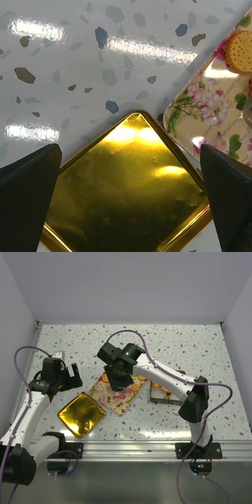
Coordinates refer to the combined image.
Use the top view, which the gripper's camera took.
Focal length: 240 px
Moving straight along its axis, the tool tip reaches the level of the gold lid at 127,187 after 1.4 in.
